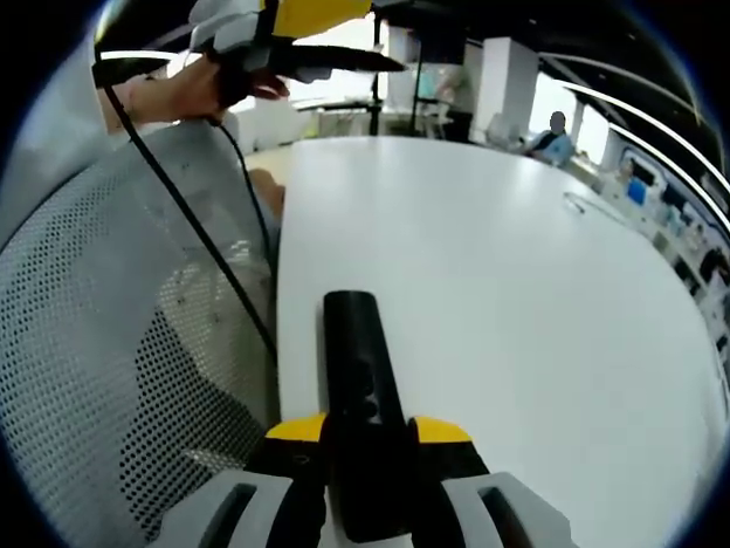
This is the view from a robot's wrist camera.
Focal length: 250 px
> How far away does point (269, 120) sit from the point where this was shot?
3038 millimetres
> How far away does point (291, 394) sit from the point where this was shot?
125 millimetres
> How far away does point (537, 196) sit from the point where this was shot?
416 millimetres
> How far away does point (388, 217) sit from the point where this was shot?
281 millimetres
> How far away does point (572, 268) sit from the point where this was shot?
231 millimetres
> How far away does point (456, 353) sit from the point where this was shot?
150 millimetres
